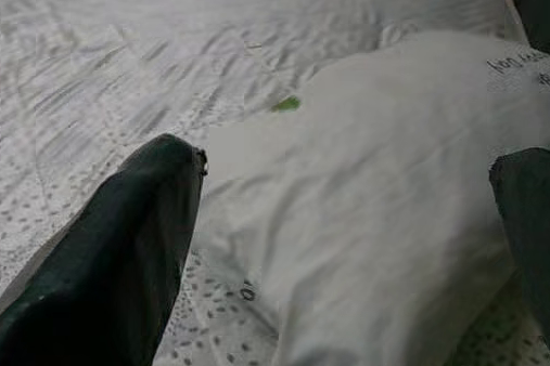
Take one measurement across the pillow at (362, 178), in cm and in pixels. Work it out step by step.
Actual span: about 28.0 cm
Edge pixels: (270, 114), (506, 279)
Span in the image = sqrt((506 - 270)^2 + (279 - 114)^2) = 288 px
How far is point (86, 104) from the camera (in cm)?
67.6
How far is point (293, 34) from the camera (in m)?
0.913
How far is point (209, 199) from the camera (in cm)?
42.6
